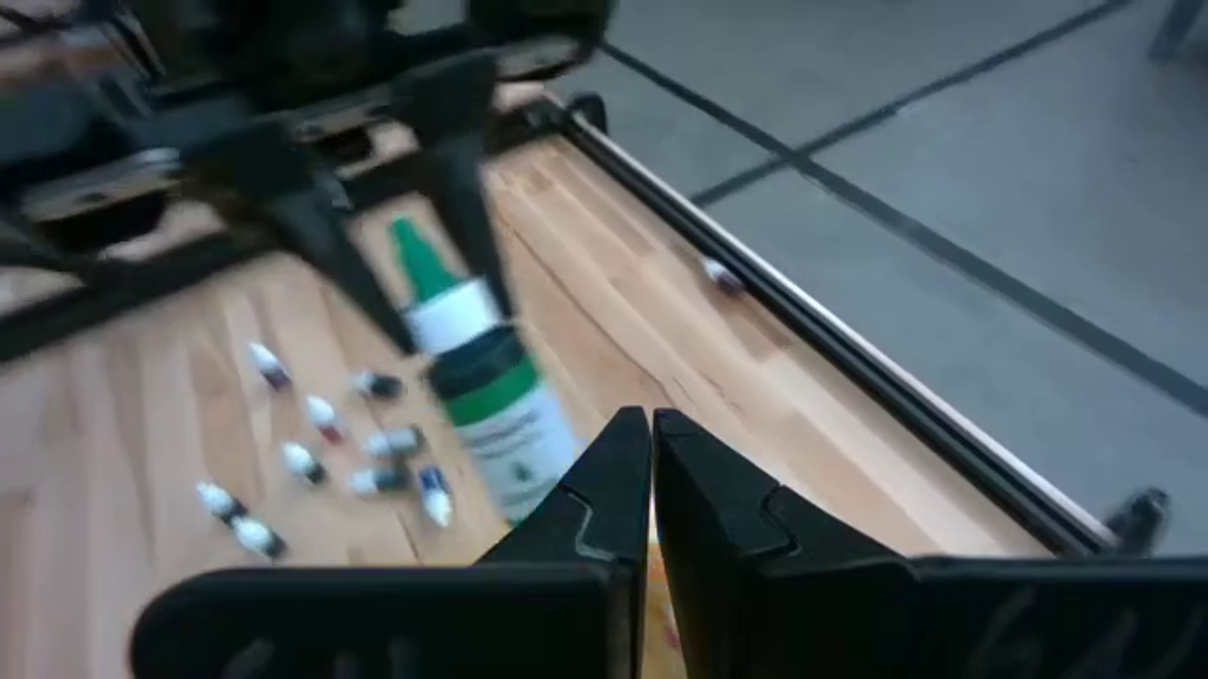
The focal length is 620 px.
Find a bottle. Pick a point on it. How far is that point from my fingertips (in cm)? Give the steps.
Where the fingertips would meet: at (660, 439), depth ≈ 10.9 cm
Bottle: at (484, 380), depth ≈ 18.0 cm
Ahead = object depth − fingertip depth = 18.0 − 10.9 = 7.1 cm
Right of the fingertips ≈ -4.5 cm
Down from the fingertips ≈ -0.5 cm
Distance = √(ahead² + right² + down²) = √(7.1² + (-4.5)² + (-0.5)²) = 8.4 cm
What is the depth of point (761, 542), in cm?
6.3
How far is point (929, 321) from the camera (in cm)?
161.9
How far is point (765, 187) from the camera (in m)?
2.073
